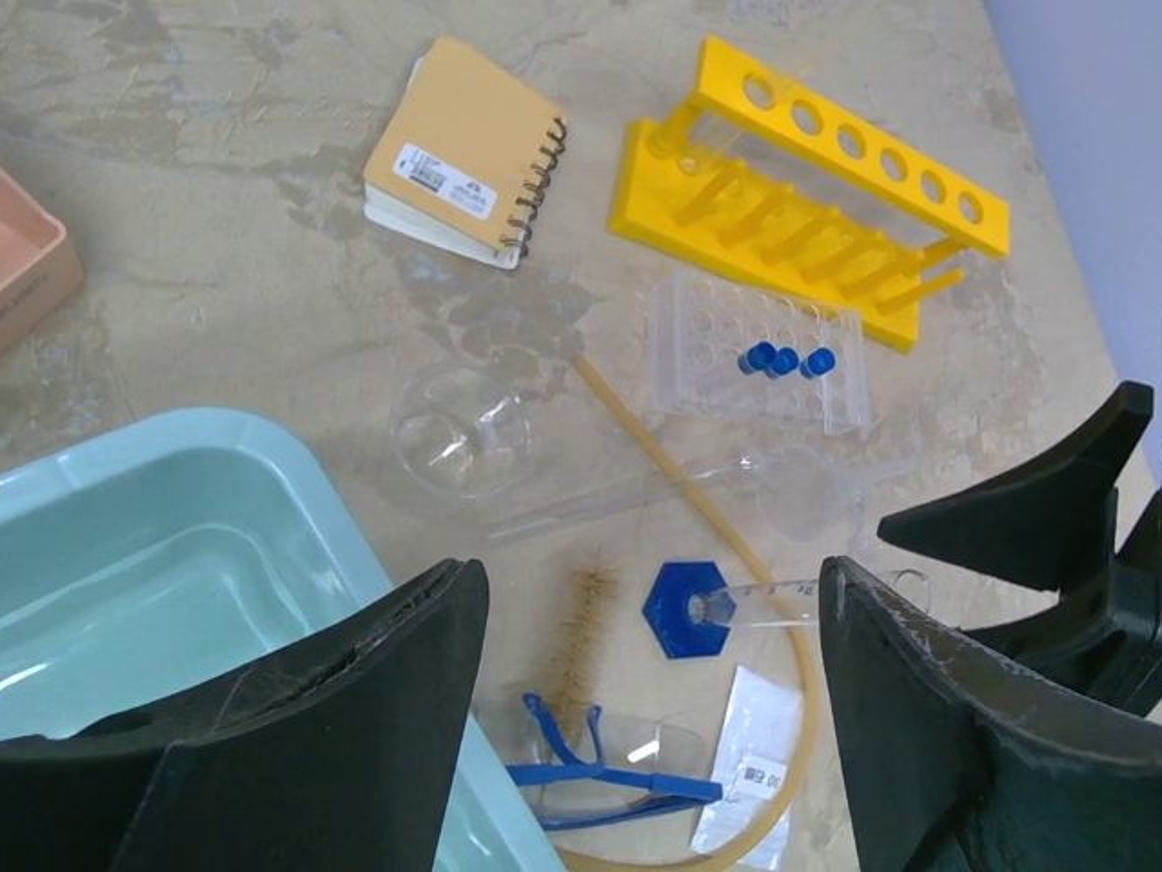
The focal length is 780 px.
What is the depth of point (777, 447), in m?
0.483
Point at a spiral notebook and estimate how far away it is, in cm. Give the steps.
Position in the image: (472, 140)
Endpoints: (391, 122), (549, 182)
Span in pixels = sqrt((549 - 391)^2 + (182 - 122)^2) = 169 px
Real span: about 8.4 cm
Distance = focal length * real span / span in pixels = 780 * 8.4 / 169 = 38.8 cm
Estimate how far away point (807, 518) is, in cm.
48.4
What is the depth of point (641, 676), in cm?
40.7
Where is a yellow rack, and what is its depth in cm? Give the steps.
Position in the image: (728, 218)
Endpoints: (763, 286), (857, 118)
Span in pixels = sqrt((857 - 763)^2 + (286 - 118)^2) = 193 px
Real span: about 11.1 cm
Distance = focal length * real span / span in pixels = 780 * 11.1 / 193 = 44.9 cm
